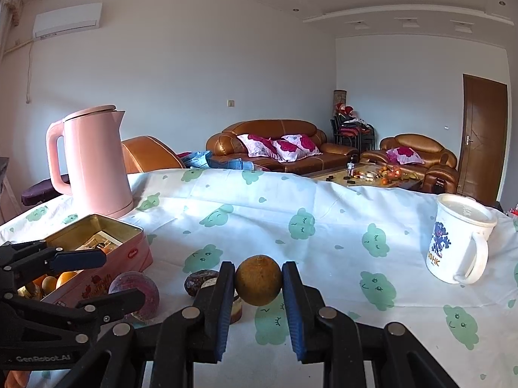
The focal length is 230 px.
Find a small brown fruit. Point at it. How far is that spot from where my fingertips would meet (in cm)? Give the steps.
Where the fingertips would meet: at (258, 272), depth ≈ 12.9 cm
Small brown fruit: at (258, 278), depth ≈ 10.8 cm
Ahead = object depth − fingertip depth = 10.8 − 12.9 = -2.1 cm
Right of the fingertips ≈ 0.0 cm
Down from the fingertips ≈ -0.3 cm
Distance = √(ahead² + right² + down²) = √((-2.1)² + 0.0² + (-0.3)²) = 2.1 cm
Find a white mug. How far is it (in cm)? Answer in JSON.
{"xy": [446, 251], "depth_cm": 20.9}
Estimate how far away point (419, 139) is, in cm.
287.1
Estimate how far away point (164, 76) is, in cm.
218.2
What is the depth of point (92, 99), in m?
1.751
